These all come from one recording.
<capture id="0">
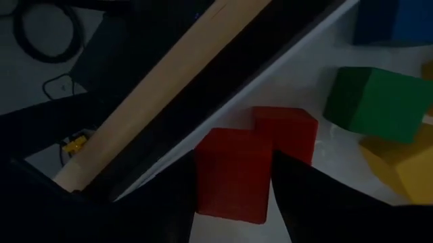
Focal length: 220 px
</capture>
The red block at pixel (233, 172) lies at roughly 89 millimeters from the camera.
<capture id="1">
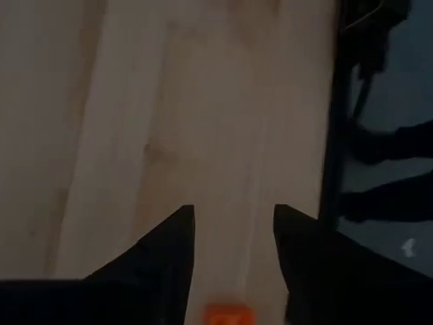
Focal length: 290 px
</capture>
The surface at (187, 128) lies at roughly 224 millimeters from the camera.
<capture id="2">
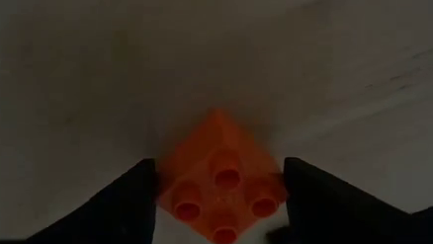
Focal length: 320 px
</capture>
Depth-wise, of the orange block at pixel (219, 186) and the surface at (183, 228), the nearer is the orange block at pixel (219, 186).
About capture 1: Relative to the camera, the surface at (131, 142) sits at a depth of 212 millimeters.
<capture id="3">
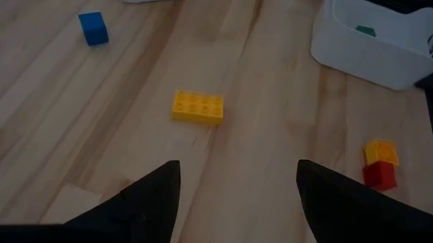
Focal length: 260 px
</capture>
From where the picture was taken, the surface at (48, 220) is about 253 millimeters away.
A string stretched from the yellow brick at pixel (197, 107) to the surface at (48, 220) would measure 200 millimeters.
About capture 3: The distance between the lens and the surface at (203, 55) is 400 millimeters.
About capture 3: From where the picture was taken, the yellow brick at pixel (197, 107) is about 329 millimeters away.
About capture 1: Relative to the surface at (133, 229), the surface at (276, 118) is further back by 34 millimeters.
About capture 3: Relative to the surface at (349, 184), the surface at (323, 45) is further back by 335 millimeters.
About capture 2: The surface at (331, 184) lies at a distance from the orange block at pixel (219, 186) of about 30 millimeters.
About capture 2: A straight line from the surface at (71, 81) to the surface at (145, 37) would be 27 millimeters long.
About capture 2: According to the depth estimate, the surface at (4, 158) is 107 millimeters from the camera.
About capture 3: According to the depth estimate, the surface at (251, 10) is 475 millimeters from the camera.
